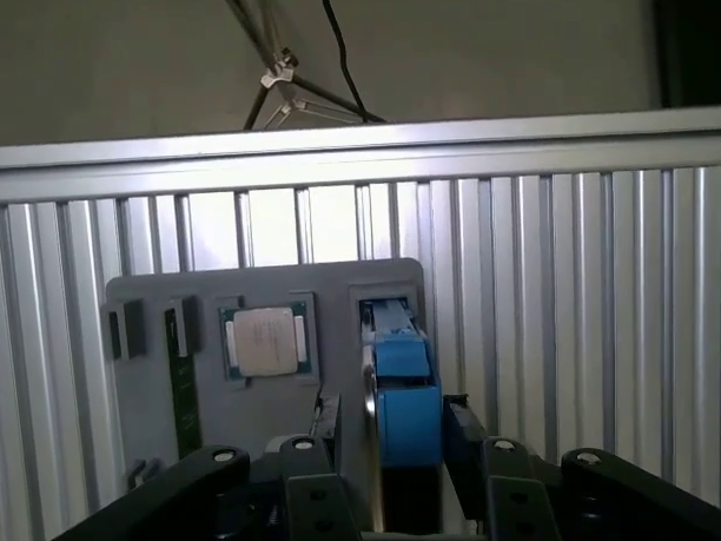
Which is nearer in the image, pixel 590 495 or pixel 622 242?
pixel 590 495

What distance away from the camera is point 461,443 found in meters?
0.13

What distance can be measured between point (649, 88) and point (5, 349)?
1.28 metres

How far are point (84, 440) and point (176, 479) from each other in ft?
0.89

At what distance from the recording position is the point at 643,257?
30.8cm

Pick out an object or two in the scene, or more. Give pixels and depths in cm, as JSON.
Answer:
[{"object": "blue-railed disk", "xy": [403, 396], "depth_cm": 15.2}, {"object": "chip", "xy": [268, 341], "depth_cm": 28.6}, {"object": "green memory stick", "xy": [182, 386], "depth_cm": 28.4}]

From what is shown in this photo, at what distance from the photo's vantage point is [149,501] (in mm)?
88

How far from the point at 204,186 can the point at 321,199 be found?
0.250 feet

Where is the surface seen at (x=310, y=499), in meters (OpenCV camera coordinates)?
(-0.010, 0.043, 0.088)

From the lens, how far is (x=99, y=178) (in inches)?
11.79

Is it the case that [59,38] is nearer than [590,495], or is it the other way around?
[590,495]

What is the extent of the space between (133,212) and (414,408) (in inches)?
9.38

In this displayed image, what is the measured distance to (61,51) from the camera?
108.5 cm

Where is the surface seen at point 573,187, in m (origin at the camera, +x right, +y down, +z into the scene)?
(0.139, -0.054, 0.306)

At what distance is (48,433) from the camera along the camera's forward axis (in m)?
0.31

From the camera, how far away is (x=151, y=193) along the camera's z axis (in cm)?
30.0

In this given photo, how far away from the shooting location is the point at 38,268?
304 mm

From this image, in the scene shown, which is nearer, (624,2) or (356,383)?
(356,383)
